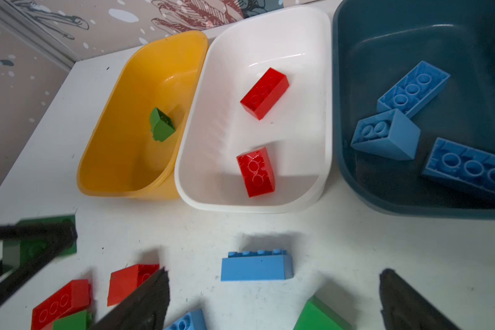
Q1. Would the claim 'the green lego near (161, 124) sits to the left of the blue lego near (481, 174) from the camera's view' be a mistake?
A1. No

Q2. Suppose the blue lego near (481, 174) is pushed on its left side, camera view. Does it slide toward the blue brick near (247, 265)?
A2. No

Q3. Would an on-camera flash light the green lego near (161, 124) less strongly than the blue brick near (247, 265)?
A3. Yes

Q4. If the green lego near (161, 124) had been mistakenly moved to exactly where the blue brick near (247, 265) is, which way would it need to go back in the image, left or right?
A4. Left

Q5. Which side of the photo, bottom or top, should a crop start from so that the green lego near (161, 124) disappears before the blue brick near (247, 265)?
A5. Top

Q6. If a waterline drawn on the image rose steadily from its bottom edge, which of the blue lego near (481, 174) or the green lego near (161, 124) would it reach last?
A6. The green lego

